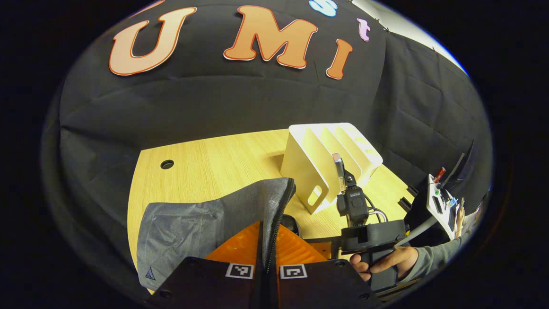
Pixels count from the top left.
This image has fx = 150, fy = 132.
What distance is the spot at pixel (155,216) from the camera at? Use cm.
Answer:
26.1 cm
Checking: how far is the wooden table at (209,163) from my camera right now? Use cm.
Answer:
52.4 cm
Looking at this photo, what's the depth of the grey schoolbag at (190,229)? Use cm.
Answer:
27.3 cm
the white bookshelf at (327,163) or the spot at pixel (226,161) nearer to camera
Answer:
the white bookshelf at (327,163)
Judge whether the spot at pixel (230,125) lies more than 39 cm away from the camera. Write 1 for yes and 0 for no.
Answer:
1
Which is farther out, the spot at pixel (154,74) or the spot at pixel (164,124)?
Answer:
the spot at pixel (164,124)
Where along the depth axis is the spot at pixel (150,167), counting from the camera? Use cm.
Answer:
43.1 cm
